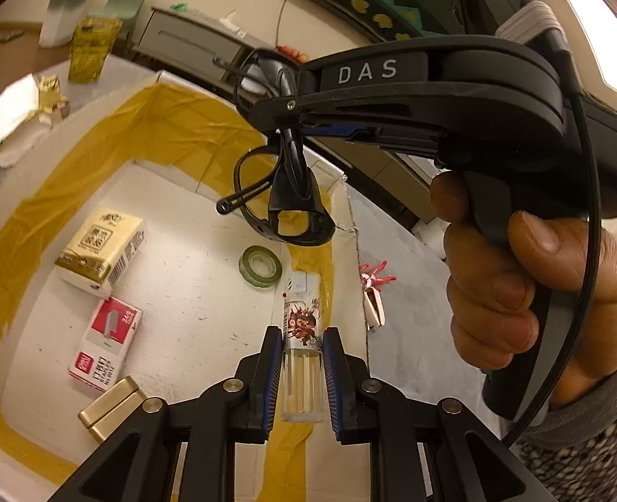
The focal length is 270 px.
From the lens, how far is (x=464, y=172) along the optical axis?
85mm

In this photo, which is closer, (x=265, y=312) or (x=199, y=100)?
(x=199, y=100)

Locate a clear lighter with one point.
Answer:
(303, 344)

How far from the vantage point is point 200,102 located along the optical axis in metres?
0.210

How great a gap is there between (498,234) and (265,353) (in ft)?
0.323

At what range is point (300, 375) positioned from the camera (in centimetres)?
11.4

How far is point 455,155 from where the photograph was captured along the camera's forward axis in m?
0.083

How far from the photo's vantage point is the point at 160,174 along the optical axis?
0.879 ft

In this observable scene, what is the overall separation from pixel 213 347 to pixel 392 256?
411 mm

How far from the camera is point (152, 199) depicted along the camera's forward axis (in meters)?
0.249

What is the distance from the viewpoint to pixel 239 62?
3.782 ft

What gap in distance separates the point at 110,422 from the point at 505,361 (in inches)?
7.81

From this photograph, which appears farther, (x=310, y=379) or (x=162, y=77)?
(x=162, y=77)

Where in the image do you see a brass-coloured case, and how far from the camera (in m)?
(114, 405), 0.101 m

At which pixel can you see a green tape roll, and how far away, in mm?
(259, 267), 285 mm

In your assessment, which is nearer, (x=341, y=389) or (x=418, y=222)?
(x=341, y=389)

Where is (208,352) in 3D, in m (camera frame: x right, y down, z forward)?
(-0.086, 0.086, 0.204)

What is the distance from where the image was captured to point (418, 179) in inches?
62.51

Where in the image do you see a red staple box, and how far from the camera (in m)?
[105,351], 0.136 m

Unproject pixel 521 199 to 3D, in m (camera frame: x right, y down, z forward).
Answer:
(0.072, -0.019, 0.067)

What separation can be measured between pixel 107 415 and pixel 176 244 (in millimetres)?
177

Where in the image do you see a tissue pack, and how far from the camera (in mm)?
(100, 249), 156 mm
